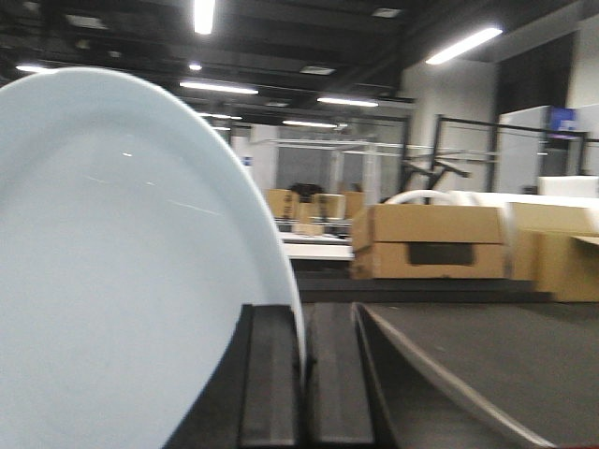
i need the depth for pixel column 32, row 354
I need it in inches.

about 6.2 inches

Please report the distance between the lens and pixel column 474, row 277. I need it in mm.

about 1572 millimetres

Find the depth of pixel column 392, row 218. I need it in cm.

about 152.5 centimetres

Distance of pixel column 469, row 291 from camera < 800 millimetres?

no

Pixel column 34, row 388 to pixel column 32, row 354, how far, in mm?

about 11 millimetres

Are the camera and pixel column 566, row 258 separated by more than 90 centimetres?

yes

